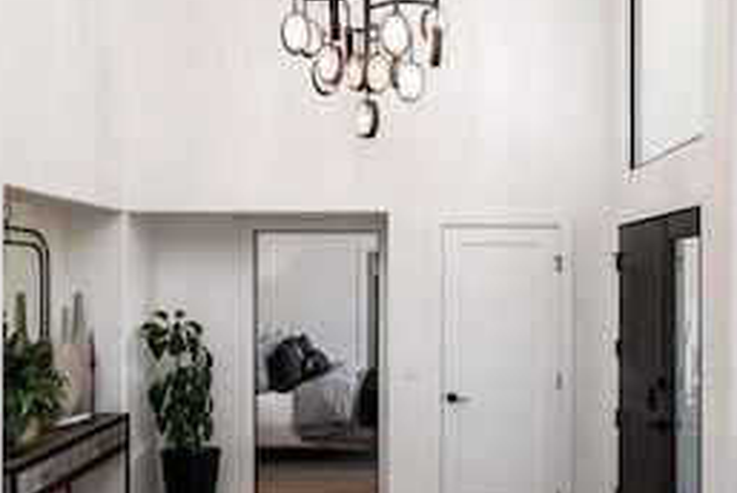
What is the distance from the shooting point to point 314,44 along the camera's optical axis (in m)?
4.54

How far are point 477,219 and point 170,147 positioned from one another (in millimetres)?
1949

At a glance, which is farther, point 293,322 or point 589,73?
point 293,322

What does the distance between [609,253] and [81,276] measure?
3.30 metres

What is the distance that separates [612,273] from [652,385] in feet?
3.96

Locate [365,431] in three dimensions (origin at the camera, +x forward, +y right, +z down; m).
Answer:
(8.90, 0.00, 1.68)

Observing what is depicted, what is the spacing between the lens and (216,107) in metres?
6.24

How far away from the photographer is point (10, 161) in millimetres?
4724

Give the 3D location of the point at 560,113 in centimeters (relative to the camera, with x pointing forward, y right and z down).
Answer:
(612, 123, -84)

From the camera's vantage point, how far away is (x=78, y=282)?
20.7ft

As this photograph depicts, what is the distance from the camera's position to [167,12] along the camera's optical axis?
20.5 feet

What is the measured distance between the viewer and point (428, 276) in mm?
6159

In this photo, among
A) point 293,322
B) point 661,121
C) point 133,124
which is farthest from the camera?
point 293,322

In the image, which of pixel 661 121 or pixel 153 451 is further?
pixel 153 451

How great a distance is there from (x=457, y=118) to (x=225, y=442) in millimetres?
2779

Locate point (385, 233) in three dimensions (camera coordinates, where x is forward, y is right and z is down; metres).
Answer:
(6.51, 0.13, -0.08)

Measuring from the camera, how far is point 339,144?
6194 millimetres

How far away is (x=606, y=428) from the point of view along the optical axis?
6.07 meters

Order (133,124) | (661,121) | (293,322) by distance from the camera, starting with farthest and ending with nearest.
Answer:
(293,322) > (133,124) > (661,121)

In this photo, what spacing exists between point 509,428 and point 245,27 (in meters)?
3.01

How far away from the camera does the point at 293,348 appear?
382 inches

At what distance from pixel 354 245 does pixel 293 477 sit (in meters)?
3.10

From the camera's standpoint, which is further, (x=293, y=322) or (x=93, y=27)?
(x=293, y=322)
